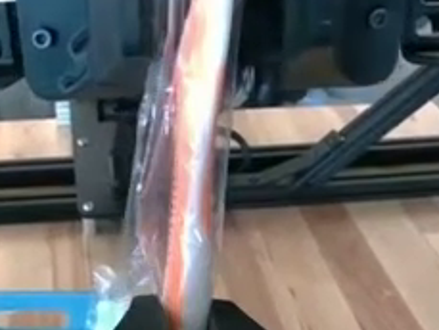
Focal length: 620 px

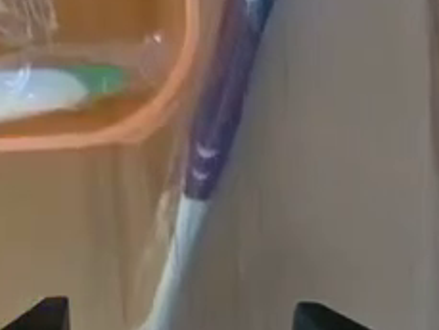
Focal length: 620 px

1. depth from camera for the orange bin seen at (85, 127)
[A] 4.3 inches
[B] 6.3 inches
B
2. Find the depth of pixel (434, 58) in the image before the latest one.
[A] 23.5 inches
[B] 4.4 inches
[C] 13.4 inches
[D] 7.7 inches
D
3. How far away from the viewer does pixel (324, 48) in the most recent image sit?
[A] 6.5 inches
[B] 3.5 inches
A
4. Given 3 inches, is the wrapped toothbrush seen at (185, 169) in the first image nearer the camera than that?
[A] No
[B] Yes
A
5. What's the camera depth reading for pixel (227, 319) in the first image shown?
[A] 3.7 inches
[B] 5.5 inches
A
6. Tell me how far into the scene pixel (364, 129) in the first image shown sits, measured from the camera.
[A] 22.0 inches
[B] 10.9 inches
A
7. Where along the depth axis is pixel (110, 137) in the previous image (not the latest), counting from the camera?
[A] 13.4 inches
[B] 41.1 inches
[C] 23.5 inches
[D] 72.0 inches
C
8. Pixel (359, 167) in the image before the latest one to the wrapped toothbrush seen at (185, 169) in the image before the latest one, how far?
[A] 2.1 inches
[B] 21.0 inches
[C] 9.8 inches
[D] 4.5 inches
B
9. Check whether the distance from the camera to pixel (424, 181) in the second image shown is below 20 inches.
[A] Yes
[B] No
A
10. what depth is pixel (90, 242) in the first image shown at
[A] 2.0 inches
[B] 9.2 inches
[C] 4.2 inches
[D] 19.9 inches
D
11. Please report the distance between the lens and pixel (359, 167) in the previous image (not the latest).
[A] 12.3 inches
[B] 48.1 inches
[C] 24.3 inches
C
